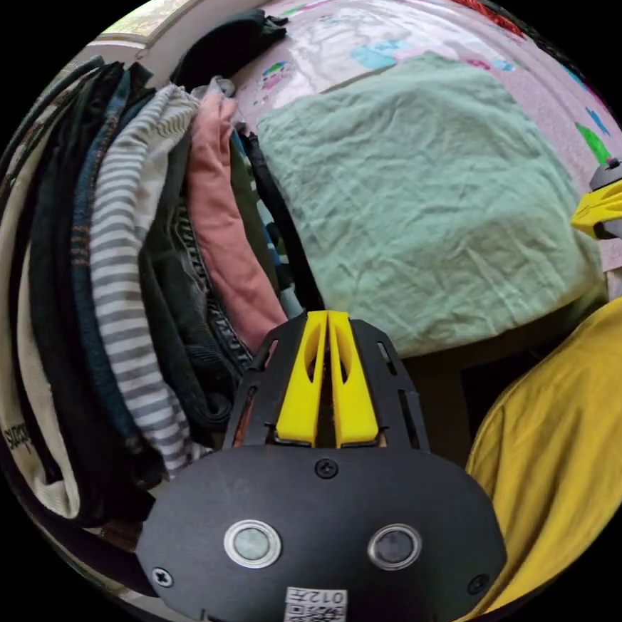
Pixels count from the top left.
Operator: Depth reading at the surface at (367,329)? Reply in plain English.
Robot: The surface at (367,329) sits 4.0in from the camera.
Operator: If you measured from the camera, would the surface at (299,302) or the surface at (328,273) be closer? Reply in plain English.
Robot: Weighing the surface at (299,302) against the surface at (328,273) for camera distance, the nearer is the surface at (328,273).
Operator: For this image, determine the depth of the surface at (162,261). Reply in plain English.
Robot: The camera is separated from the surface at (162,261) by 4.3in.
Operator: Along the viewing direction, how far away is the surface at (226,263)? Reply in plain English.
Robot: The range from the camera to the surface at (226,263) is 6.0in.
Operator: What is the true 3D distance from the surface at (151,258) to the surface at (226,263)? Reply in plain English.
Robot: The distance separating the surface at (151,258) and the surface at (226,263) is roughly 2.4in.
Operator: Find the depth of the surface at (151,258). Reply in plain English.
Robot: The depth of the surface at (151,258) is 4.0in.
